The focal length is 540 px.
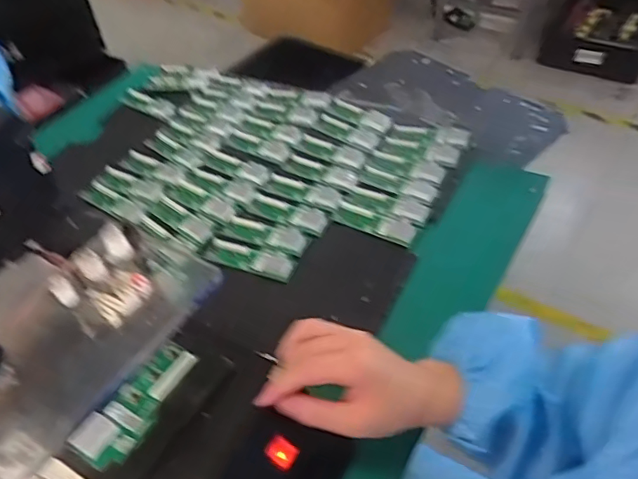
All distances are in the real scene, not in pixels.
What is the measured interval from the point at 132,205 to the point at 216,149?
0.447 ft

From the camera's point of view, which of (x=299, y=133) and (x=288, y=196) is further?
(x=299, y=133)

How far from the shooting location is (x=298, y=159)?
715 millimetres

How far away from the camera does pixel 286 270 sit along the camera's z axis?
1.886 feet

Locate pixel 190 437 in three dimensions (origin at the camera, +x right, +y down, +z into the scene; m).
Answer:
(-0.091, 0.140, 0.377)

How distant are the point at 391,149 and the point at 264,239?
0.22 metres

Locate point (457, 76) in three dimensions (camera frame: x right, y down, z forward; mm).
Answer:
(289, -340, 1137)

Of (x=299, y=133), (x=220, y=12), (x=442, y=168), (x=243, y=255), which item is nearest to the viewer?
(x=243, y=255)

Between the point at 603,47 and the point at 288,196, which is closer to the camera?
the point at 288,196

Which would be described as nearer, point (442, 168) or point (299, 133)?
point (442, 168)

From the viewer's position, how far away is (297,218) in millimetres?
631

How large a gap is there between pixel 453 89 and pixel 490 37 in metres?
1.65

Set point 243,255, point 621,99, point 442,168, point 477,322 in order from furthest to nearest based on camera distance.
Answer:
1. point 621,99
2. point 442,168
3. point 243,255
4. point 477,322

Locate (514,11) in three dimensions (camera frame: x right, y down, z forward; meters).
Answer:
(0.864, -1.006, 2.416)

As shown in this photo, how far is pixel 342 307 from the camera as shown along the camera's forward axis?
0.54 meters

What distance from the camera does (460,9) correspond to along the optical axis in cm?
244.3

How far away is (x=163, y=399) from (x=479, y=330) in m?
0.25

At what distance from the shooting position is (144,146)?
29.63 inches

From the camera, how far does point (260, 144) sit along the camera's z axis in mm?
741

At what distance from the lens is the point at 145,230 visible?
25.36 inches

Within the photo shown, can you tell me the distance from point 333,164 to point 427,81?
20.99 inches

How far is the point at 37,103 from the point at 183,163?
1271mm

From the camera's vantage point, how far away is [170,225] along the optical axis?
0.64m
